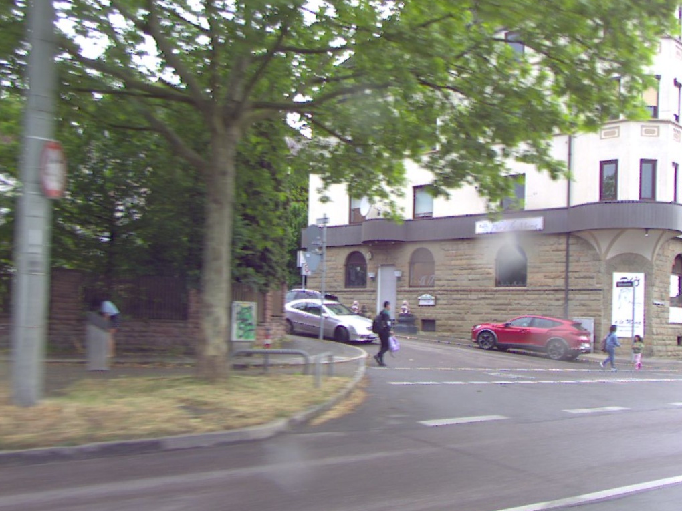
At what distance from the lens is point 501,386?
12650mm

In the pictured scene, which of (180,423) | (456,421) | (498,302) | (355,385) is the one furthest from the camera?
(498,302)

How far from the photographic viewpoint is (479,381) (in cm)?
1340

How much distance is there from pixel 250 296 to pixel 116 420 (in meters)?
11.3

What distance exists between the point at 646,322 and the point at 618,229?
3955 millimetres

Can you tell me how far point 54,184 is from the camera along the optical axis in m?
7.02

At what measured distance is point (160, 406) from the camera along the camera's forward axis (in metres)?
7.19

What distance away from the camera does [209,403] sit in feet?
25.1

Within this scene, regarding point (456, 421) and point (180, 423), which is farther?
point (456, 421)

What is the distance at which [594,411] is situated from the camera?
33.1 feet

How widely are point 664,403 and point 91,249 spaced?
13375mm

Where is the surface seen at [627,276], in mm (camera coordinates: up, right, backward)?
(-800, 10792, -25602)

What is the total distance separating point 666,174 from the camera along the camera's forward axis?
28.4 metres

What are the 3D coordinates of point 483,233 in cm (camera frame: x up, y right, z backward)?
(93, 647, -3075)

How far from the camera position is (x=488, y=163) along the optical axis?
39.3 ft

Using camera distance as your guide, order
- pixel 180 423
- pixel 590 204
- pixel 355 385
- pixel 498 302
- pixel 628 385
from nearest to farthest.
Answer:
pixel 180 423 → pixel 355 385 → pixel 628 385 → pixel 590 204 → pixel 498 302

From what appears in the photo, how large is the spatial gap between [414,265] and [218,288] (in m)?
26.3

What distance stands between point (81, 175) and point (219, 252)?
6568 mm

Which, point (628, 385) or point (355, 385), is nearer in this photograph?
point (355, 385)

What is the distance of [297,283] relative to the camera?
36.8 m

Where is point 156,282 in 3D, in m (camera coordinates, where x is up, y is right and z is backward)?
(-0.66, -4.65, -16.24)

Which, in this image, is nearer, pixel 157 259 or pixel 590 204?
pixel 157 259

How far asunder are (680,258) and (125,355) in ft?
85.9
